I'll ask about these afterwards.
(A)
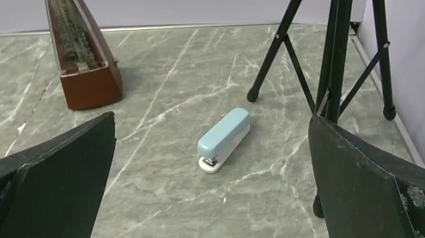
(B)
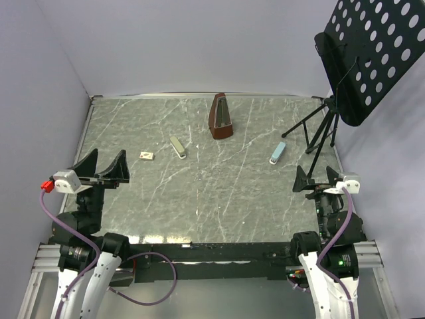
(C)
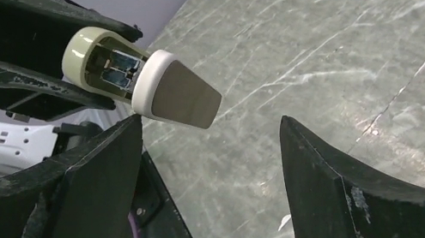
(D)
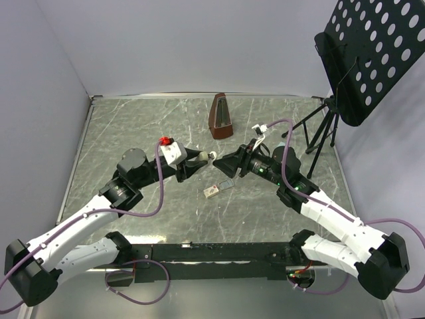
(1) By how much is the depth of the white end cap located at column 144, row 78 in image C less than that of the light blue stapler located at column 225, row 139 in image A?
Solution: 32.9 cm
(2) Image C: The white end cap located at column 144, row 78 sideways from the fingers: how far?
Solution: Left by 2.5 cm
